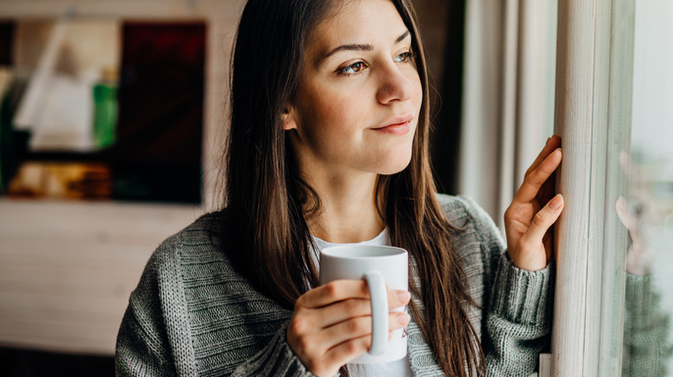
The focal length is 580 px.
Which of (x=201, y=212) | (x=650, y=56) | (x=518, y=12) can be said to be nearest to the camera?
(x=650, y=56)

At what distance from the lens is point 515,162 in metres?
1.79

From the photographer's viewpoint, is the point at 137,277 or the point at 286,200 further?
the point at 137,277

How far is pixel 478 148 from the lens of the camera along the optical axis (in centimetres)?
198

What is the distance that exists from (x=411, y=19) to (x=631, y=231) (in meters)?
0.50

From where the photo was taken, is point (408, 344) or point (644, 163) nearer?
point (644, 163)

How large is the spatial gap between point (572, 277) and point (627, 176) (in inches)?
5.9

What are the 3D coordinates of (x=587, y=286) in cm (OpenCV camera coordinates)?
(33, 13, 78)

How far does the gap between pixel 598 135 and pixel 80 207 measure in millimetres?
2879

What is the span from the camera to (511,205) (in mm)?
837

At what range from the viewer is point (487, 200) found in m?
2.02

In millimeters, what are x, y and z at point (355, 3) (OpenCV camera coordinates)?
(29, -284, 901)

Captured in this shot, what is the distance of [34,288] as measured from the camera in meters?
3.12

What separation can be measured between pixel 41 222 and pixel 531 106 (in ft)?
8.60

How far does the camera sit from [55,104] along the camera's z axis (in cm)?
300

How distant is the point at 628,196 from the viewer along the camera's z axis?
2.27 feet

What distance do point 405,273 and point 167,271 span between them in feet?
1.35

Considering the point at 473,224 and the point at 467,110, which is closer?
the point at 473,224

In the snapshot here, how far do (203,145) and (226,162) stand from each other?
6.55 ft

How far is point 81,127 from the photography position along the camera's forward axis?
9.81ft

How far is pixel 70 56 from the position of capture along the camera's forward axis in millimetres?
3002

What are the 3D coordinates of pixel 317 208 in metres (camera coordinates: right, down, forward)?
(-0.03, 0.03, 0.99)

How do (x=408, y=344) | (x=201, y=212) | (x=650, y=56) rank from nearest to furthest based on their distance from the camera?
(x=650, y=56), (x=408, y=344), (x=201, y=212)
